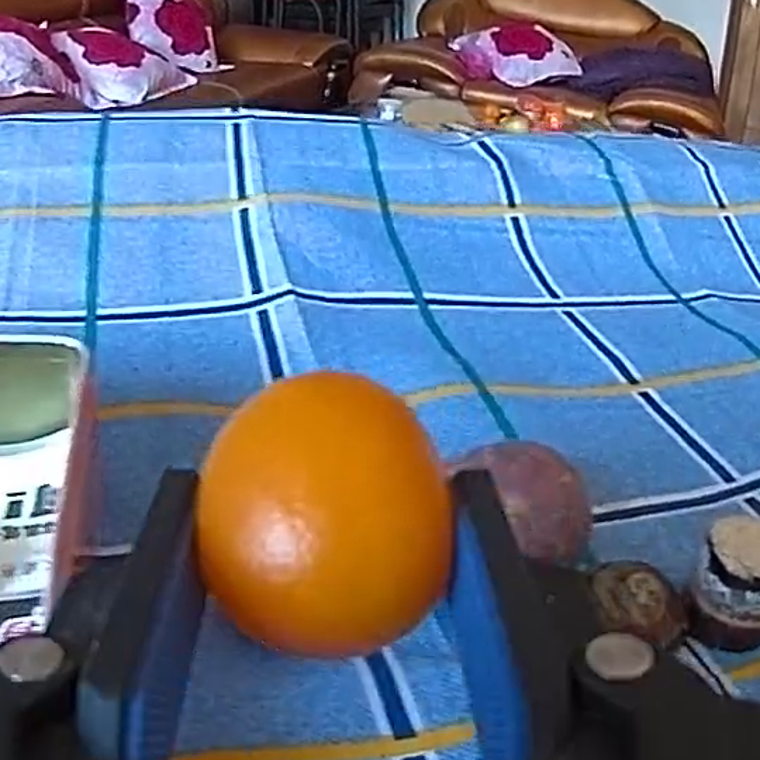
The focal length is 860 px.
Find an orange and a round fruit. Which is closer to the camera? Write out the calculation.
Orange: at (321, 518), depth: about 10.0 cm
Round fruit: at (548, 505), depth: about 21.7 cm
Depths: 10.0 < 21.7
Closer to the camera: orange
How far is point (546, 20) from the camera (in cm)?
372.9
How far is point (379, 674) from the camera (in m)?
0.21
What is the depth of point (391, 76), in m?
3.48
